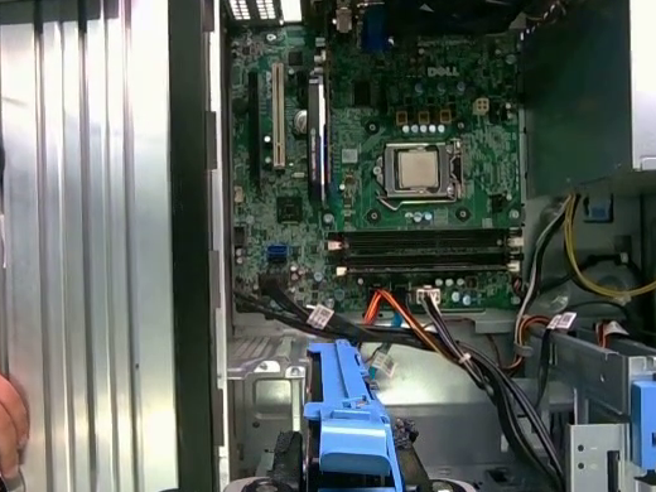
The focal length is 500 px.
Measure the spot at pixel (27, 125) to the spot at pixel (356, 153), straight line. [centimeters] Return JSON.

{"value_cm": 29.5}

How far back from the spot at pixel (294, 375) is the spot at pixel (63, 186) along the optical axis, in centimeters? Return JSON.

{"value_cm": 15.6}

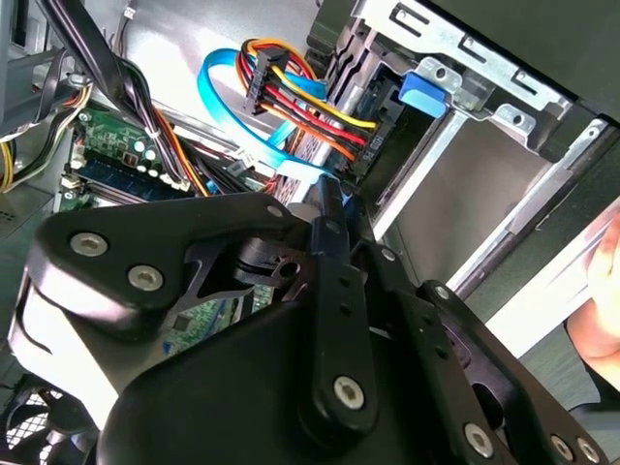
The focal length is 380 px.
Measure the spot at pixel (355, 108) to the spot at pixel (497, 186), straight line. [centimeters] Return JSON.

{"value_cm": 9.5}

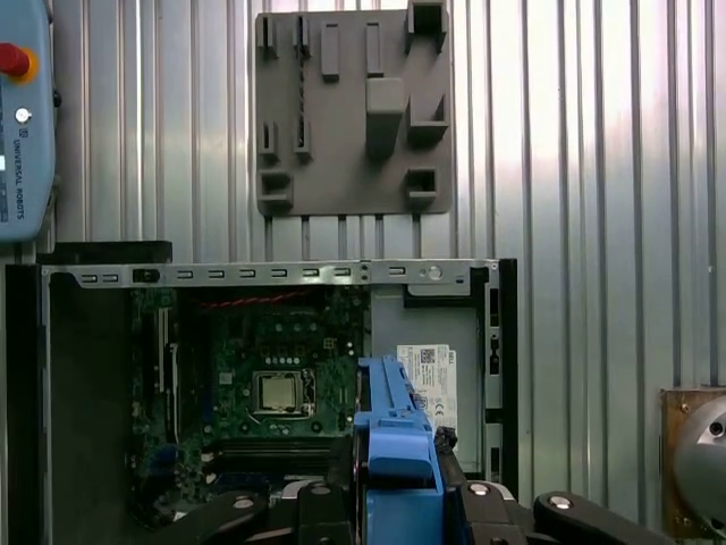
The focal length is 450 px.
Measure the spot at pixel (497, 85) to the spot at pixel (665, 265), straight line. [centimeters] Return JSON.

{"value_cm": 26.4}

